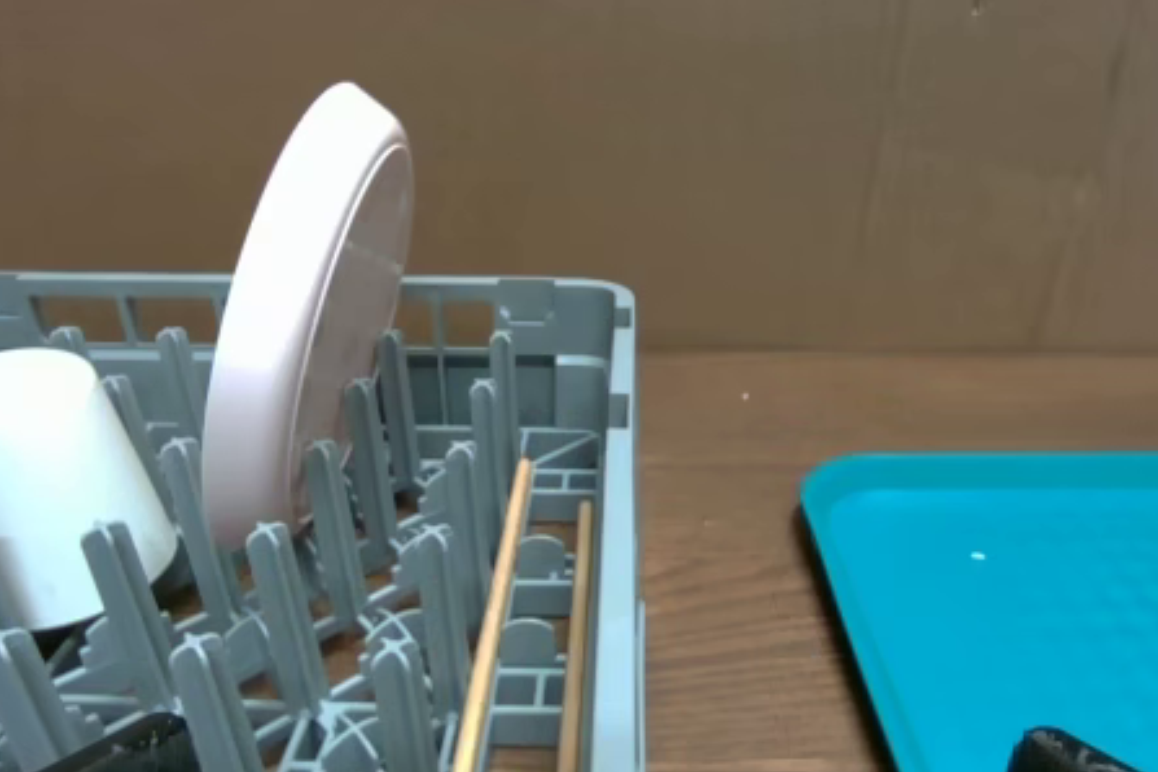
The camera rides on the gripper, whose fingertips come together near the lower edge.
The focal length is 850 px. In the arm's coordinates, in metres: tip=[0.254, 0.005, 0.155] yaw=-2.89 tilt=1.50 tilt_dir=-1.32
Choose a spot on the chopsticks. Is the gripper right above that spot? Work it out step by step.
Chopsticks: pixel (480, 695)
Going straight down, the gripper lands: below the picture
Error right in the picture ≈ -0.038 m
Error up in the picture ≈ 0.138 m
Picture right, in the arm's axes = (cos(yaw), sin(yaw)) = (cos(-2.89), sin(-2.89)) = (-0.969, -0.249)
Picture up, in the arm's axes = (-sin(yaw), cos(yaw)) = (0.249, -0.969)
Move = error right * picture right + error up * picture up = -0.038 * (-0.969, -0.249) + 0.138 * (0.249, -0.969) = (0.071, -0.124) m
Goal = tip + move = (0.254, 0.005) + (0.071, -0.124) = (0.325, -0.119) m
Length of the move = sqrt(0.071^2 + (-0.124)^2) = 0.143 m
Lined up (within 0.02 m)? 0.143 >= 0.02, so no
